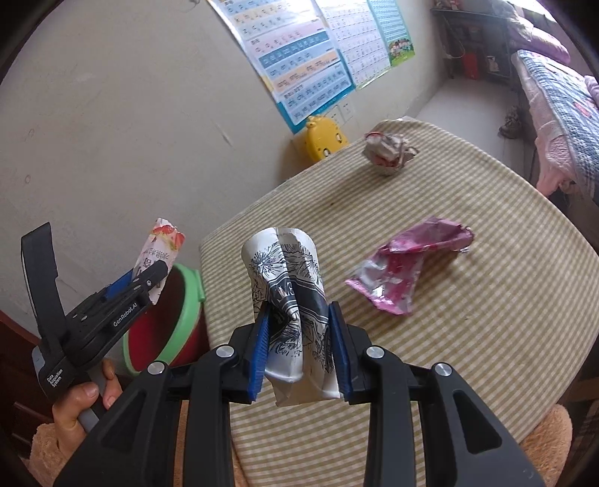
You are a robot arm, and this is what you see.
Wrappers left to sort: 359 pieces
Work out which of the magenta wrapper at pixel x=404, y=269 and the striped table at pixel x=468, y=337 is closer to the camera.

It's the striped table.

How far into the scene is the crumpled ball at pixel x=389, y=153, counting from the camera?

Maybe 29.1 cm.

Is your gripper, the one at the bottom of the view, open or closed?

It is partly open, with its jaws apart on either side of a crumpled item.

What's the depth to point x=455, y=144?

Maybe 30.4 cm.

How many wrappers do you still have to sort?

359 pieces

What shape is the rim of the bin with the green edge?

The rim of the bin is rounded.

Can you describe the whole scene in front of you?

A table with a checked cloth stands against a pale wall with printed charts on it, and crumpled wrappers lie on the table. My gripper is around a crumpled white item with a black pattern, while another hand-held gripper on the left holds a wrapper near a green-rimmed bin. A bed with patterned bedding is visible in the background.

